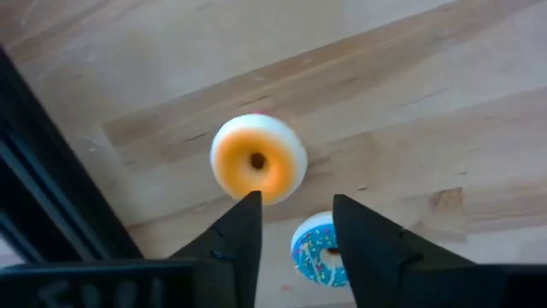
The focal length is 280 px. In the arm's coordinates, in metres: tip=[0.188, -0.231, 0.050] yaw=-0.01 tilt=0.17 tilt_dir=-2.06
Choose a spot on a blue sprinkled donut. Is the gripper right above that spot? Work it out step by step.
Blue sprinkled donut: pixel (318, 251)
Going straight down, the gripper lands at: (301, 159)
Offset right in the image: about 0.012 m
Offset up in the image: about -0.057 m
Image right, in the arm's axes = (cos(yaw), sin(yaw)) = (cos(-0.01), sin(-0.01)) = (1.000, -0.010)
Image up, in the arm's axes = (-sin(yaw), cos(yaw)) = (0.010, 1.000)
Move = offset right * image right + offset up * image up = 0.012 * (1.000, -0.010) + (-0.057) * (0.010, 1.000) = (0.011, -0.057) m
Goal = tip + move = (0.188, -0.231) + (0.011, -0.057) = (0.199, -0.288) m
Length of the move = sqrt(0.011^2 + (-0.057)^2) = 0.058 m
Lined up (within 0.02 m)? 0.058 >= 0.02, so no
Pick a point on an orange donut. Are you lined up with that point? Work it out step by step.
Orange donut: pixel (259, 160)
Going straight down, the gripper lands at: (301, 159)
Offset right in the image: about -0.023 m
Offset up in the image: about -0.003 m
Image right, in the arm's axes = (cos(yaw), sin(yaw)) = (cos(-0.01), sin(-0.01)) = (1.000, -0.010)
Image up, in the arm's axes = (-sin(yaw), cos(yaw)) = (0.010, 1.000)
Move = offset right * image right + offset up * image up = -0.023 * (1.000, -0.010) + (-0.003) * (0.010, 1.000) = (-0.023, -0.003) m
Goal = tip + move = (0.188, -0.231) + (-0.023, -0.003) = (0.165, -0.234) m
Length of the move = sqrt((-0.023)^2 + (-0.003)^2) = 0.023 m
Lined up (within 0.02 m)? 0.023 >= 0.02, so no
